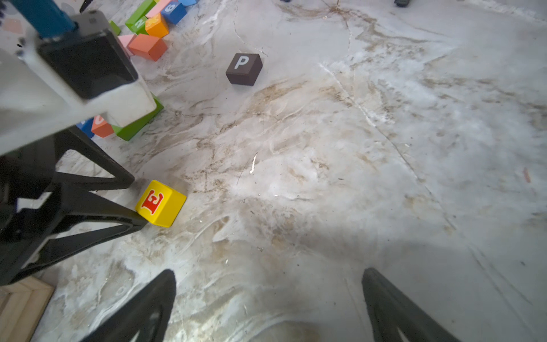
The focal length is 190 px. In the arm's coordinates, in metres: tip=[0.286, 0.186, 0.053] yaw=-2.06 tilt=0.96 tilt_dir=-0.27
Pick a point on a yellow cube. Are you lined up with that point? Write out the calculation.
Yellow cube: pixel (160, 203)
Spot straight below the gripper: (288, 278)
Offset right in the image ≈ -0.102 m
Offset up in the image ≈ 0.051 m
Image right, in the arm's axes = (cos(yaw), sin(yaw)) = (cos(-2.06), sin(-2.06)) = (-0.470, -0.883)
Image up, in the arm's axes = (-sin(yaw), cos(yaw)) = (0.883, -0.470)
Move = offset right · image right + offset up · image up = -0.102 · (-0.470, -0.883) + 0.051 · (0.883, -0.470) = (0.093, 0.066) m
Goal = tip + move = (0.286, 0.186) + (0.093, 0.066) = (0.379, 0.252) m
Length of the move = √(0.093² + 0.066²) = 0.114 m
Lined up (within 0.02 m)? 0.114 ≥ 0.02, so no
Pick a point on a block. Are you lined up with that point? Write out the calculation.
Block: pixel (246, 65)
Spot straight below the gripper: (288, 278)
Offset right in the image ≈ -0.034 m
Offset up in the image ≈ 0.186 m
Image right, in the arm's axes = (cos(yaw), sin(yaw)) = (cos(-2.06), sin(-2.06)) = (-0.470, -0.883)
Image up, in the arm's axes = (-sin(yaw), cos(yaw)) = (0.883, -0.470)
Move = offset right · image right + offset up · image up = -0.034 · (-0.470, -0.883) + 0.186 · (0.883, -0.470) = (0.180, -0.057) m
Goal = tip + move = (0.286, 0.186) + (0.180, -0.057) = (0.466, 0.129) m
Length of the move = √(0.180² + (-0.057)²) = 0.189 m
Lined up (within 0.02 m)? 0.189 ≥ 0.02, so no
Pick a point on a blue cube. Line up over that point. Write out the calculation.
Blue cube: pixel (173, 12)
Spot straight below the gripper: (288, 278)
Offset right in the image ≈ -0.168 m
Offset up in the image ≈ 0.350 m
Image right, in the arm's axes = (cos(yaw), sin(yaw)) = (cos(-2.06), sin(-2.06)) = (-0.470, -0.883)
Image up, in the arm's axes = (-sin(yaw), cos(yaw)) = (0.883, -0.470)
Move = offset right · image right + offset up · image up = -0.168 · (-0.470, -0.883) + 0.350 · (0.883, -0.470) = (0.388, -0.016) m
Goal = tip + move = (0.286, 0.186) + (0.388, -0.016) = (0.674, 0.170) m
Length of the move = √(0.388² + (-0.016)²) = 0.388 m
Lined up to begin with (within 0.02 m)? 0.388 ≥ 0.02, so no
